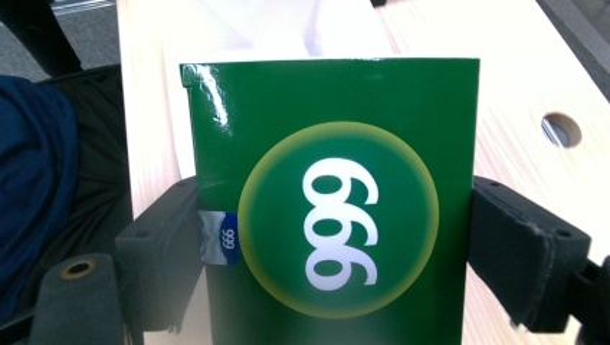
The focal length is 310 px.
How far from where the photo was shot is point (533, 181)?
0.35m

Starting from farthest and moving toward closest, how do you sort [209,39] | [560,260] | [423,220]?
[209,39] → [423,220] → [560,260]

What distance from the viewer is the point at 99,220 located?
39.3 cm

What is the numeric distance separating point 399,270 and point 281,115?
5.1 cm

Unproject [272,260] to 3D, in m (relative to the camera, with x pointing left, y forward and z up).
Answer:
(0.009, 0.084, -0.024)

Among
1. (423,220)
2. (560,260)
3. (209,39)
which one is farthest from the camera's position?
(209,39)

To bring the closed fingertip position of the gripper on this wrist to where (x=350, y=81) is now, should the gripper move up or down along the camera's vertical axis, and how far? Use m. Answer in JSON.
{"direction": "up", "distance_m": 0.029}

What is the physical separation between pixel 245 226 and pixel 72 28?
1658mm

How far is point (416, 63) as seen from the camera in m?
0.07

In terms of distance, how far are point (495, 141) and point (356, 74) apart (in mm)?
362

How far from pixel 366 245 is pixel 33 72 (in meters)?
1.51

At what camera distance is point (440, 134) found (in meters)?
0.08

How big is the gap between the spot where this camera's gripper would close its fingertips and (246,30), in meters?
0.32

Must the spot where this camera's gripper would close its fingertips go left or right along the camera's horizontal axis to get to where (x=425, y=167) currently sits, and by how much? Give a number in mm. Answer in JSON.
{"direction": "right", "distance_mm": 22}

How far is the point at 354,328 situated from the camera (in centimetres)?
8.7

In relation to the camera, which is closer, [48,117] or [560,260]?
[560,260]

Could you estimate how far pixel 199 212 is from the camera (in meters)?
0.08

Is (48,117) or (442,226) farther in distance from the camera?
(48,117)

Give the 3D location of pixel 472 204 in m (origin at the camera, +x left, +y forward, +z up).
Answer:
(-0.045, 0.083, -0.009)

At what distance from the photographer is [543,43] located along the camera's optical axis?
16.66 inches

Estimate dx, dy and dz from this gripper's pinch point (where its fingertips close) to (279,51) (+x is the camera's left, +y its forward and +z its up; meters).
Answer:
(0.041, 0.293, 0.164)

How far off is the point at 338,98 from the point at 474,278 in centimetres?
31.3

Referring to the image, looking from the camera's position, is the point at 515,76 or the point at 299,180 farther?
the point at 515,76

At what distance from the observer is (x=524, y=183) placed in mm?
350

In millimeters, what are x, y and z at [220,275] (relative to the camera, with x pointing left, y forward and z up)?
(23, 86, -29)

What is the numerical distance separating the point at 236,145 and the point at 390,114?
4.0 centimetres

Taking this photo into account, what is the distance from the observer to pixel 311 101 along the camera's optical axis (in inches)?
3.04
